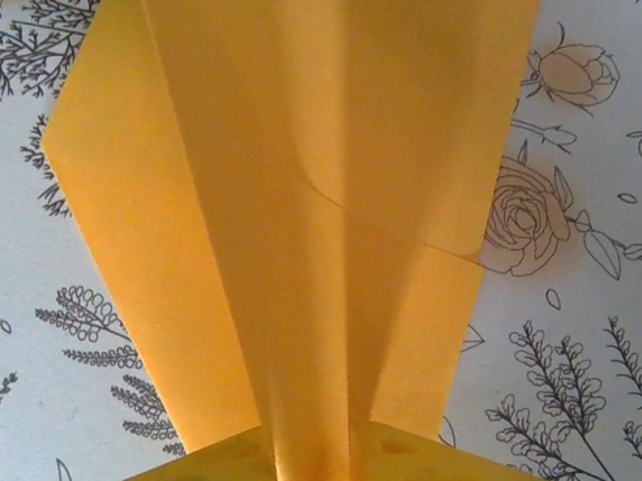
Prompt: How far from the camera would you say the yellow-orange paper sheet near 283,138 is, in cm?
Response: Roughly 10.9 cm.

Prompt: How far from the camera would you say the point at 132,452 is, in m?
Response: The point at 132,452 sits about 0.099 m away.

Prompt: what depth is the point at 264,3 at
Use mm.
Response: The point at 264,3 sits about 116 mm away.

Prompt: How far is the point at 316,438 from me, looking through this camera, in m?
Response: 0.091 m from the camera.

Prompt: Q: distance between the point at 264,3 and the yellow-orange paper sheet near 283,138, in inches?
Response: Best guess: 1.3 in.

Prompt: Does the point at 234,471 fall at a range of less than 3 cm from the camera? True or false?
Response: false

